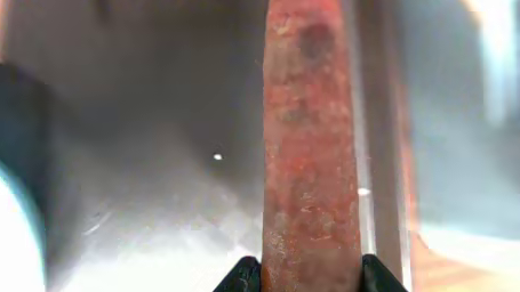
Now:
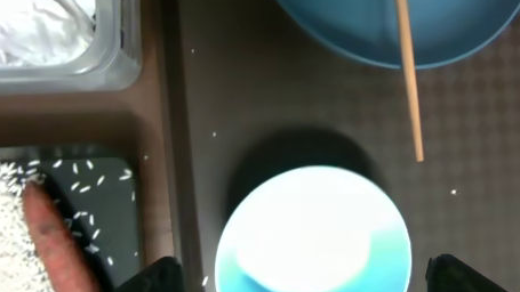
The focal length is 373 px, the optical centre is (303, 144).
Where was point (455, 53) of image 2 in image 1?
out of view
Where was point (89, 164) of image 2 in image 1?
out of view
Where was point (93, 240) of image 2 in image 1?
out of view
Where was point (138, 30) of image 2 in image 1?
out of view
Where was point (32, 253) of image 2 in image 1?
out of view
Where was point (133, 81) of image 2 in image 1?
out of view
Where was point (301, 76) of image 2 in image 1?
out of view
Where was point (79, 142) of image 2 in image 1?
out of view
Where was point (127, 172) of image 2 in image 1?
out of view
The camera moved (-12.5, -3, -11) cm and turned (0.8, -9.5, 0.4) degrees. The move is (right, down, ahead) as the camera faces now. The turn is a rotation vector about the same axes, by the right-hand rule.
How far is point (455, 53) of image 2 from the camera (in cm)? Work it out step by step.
Match in image 1: out of view, so can't triangulate
Depth by eye ~ 24.3 cm
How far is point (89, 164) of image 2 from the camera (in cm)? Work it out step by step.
Match in image 1: out of view, so can't triangulate
Depth by eye ~ 24.2 cm
